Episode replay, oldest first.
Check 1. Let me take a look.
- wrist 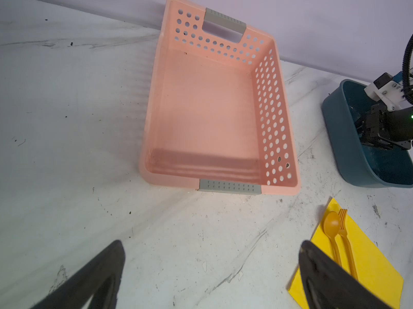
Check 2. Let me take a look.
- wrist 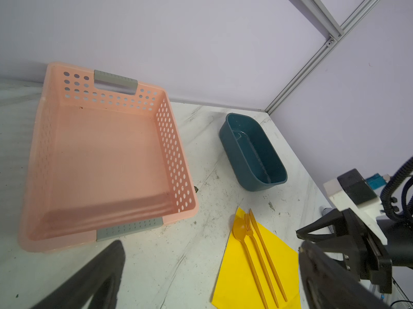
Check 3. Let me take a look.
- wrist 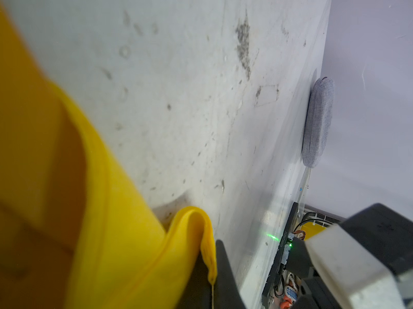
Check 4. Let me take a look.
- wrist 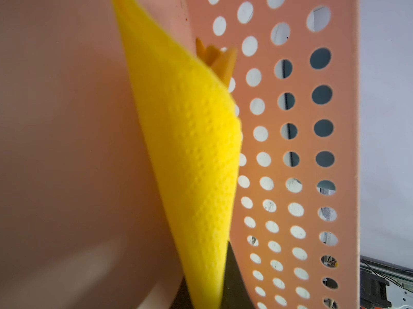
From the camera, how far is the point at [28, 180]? approximately 2.2 inches
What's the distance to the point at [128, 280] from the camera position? approximately 3.2 inches
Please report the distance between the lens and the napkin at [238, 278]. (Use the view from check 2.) approximately 13.6 inches
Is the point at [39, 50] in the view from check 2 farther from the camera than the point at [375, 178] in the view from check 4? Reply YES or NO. NO
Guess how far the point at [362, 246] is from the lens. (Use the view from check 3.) approximately 3.1 inches
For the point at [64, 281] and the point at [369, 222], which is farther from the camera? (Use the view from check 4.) the point at [369, 222]
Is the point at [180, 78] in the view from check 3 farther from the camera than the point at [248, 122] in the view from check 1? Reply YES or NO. NO
